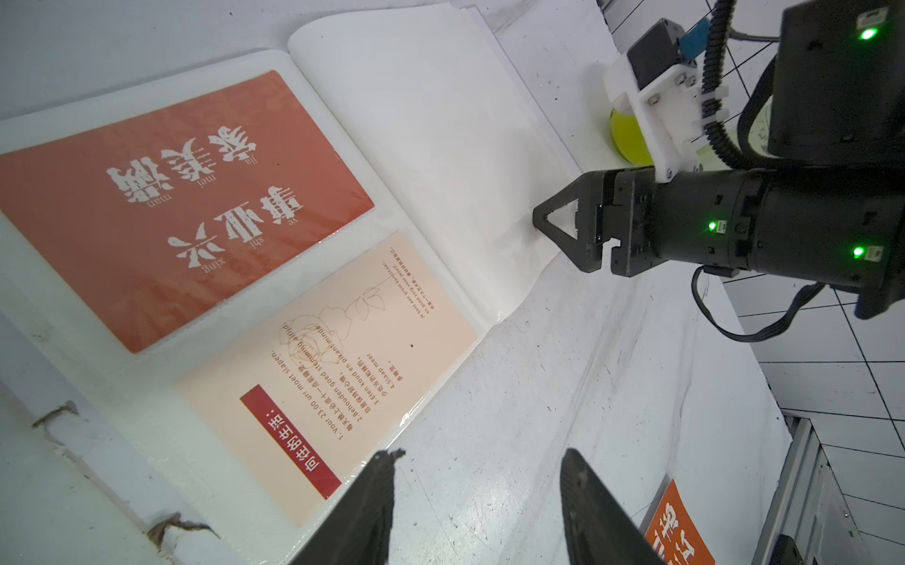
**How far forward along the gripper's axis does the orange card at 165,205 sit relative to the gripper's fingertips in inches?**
4.2 inches

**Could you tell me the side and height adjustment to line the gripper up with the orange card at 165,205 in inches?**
Left: 6.3 inches, up: 1.8 inches

